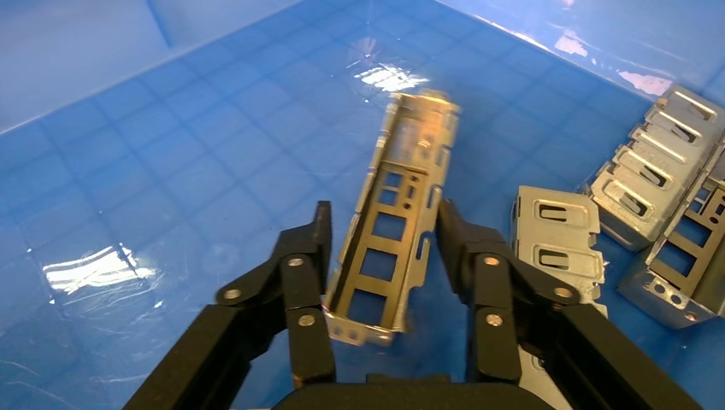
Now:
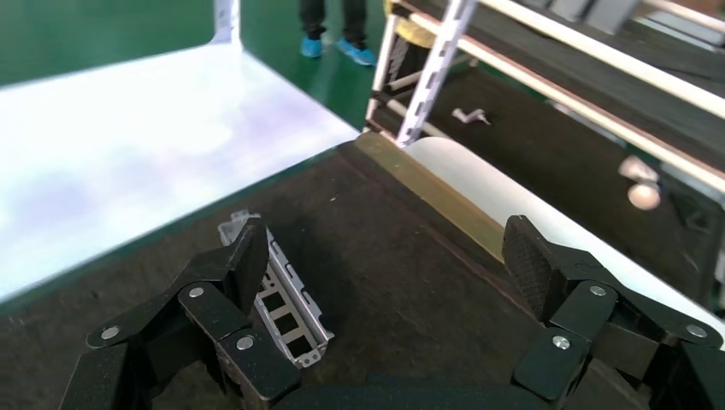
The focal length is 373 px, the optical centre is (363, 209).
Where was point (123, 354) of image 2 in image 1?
on the gripper
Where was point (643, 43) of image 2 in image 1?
out of view
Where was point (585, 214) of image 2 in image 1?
out of view
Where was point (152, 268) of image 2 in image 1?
out of view
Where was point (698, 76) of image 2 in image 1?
out of view
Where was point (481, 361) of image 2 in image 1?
out of view
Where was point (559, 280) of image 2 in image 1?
on the gripper
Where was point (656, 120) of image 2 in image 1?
out of view
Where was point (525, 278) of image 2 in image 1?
on the gripper
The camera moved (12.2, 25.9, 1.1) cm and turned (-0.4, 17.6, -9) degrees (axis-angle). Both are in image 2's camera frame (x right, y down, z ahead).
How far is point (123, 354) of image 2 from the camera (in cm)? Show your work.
In image 1: it moves with the camera, so can't triangulate
Depth by eye ≈ 8.3 cm
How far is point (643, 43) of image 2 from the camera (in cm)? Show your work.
In image 1: out of view, so can't triangulate
Depth by eye ≈ 99.2 cm
